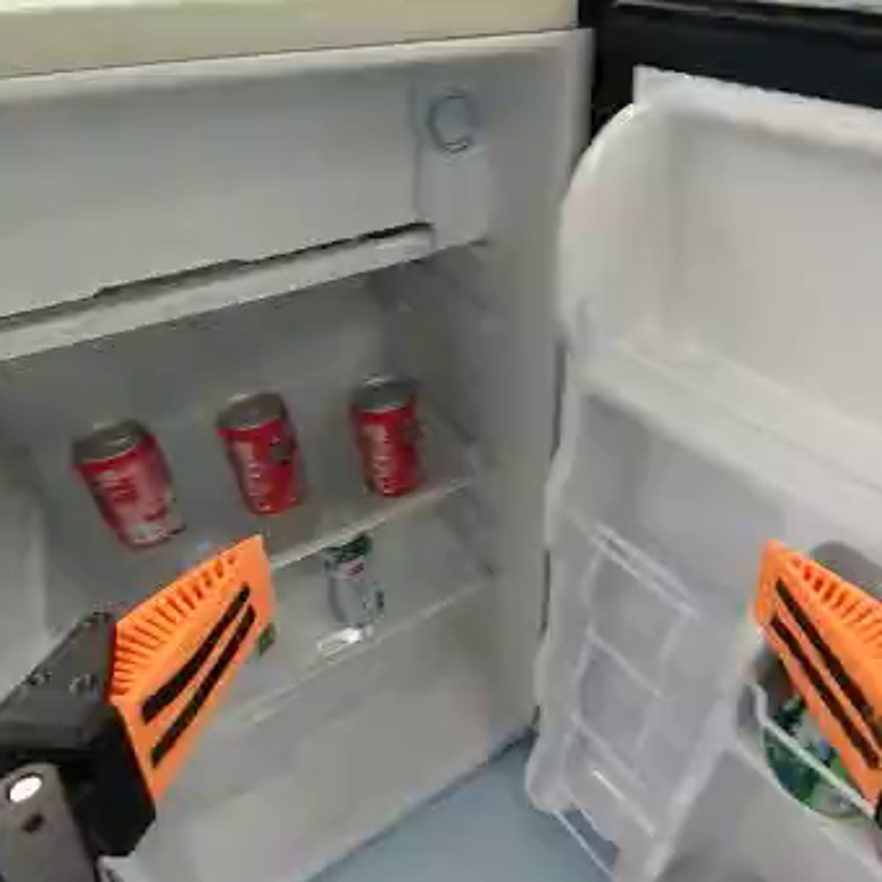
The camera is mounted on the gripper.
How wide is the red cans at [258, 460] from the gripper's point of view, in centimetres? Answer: Something like 5.4 cm.
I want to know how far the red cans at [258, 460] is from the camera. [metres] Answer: Estimated at 0.526 m.
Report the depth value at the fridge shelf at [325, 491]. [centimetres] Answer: Roughly 61.7 cm.
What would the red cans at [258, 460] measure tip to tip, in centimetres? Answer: That's around 11.1 cm.
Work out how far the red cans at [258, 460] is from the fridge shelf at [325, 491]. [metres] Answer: About 0.102 m.
